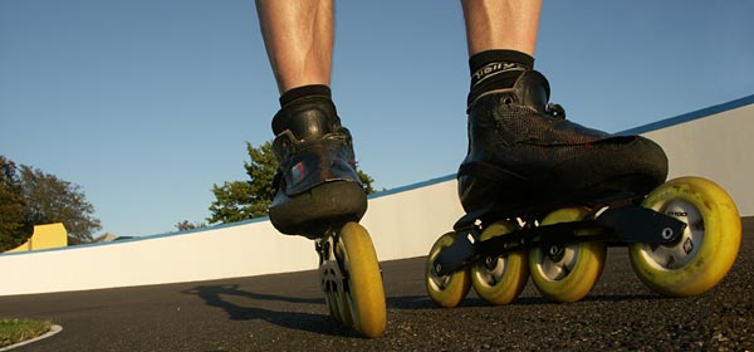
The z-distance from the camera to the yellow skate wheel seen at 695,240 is 726 mm.
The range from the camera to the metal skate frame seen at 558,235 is 833 mm.
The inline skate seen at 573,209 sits 845 mm from the camera.
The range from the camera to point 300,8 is 977 mm.
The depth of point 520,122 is 882 mm.
